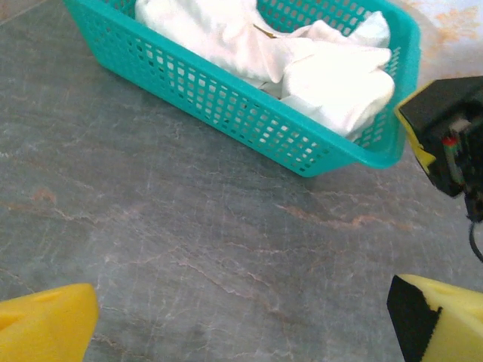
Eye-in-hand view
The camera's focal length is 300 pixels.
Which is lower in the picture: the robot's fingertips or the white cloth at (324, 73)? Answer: The robot's fingertips.
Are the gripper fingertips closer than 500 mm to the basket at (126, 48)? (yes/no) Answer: Yes.
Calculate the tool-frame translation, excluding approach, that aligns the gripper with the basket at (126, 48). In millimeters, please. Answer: left by 106, up by 64
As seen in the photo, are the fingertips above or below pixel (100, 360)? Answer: Above.
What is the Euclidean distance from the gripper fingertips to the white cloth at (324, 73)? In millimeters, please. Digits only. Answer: 212
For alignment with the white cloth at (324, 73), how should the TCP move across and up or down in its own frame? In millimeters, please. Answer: right by 69, up by 46
